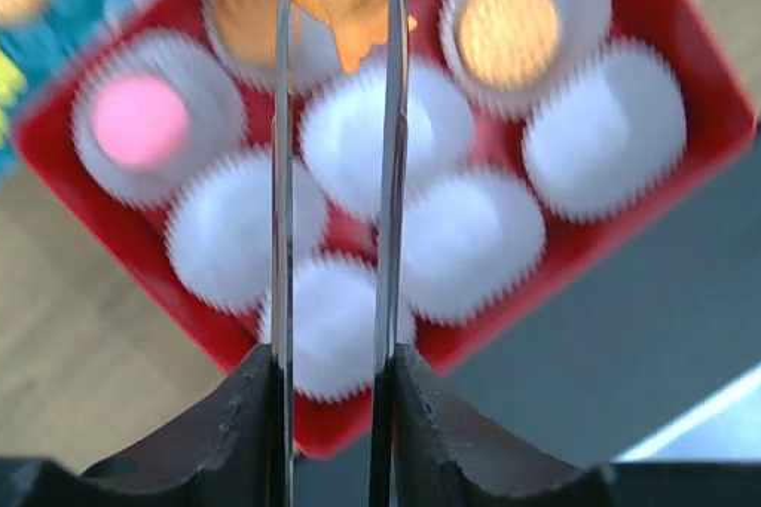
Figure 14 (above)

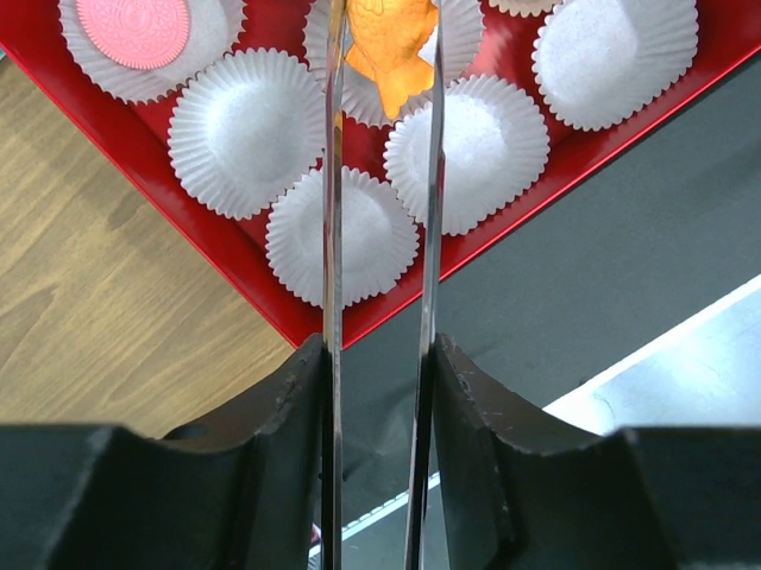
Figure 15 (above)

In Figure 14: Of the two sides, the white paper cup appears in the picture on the right.
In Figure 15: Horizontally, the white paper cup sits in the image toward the left.
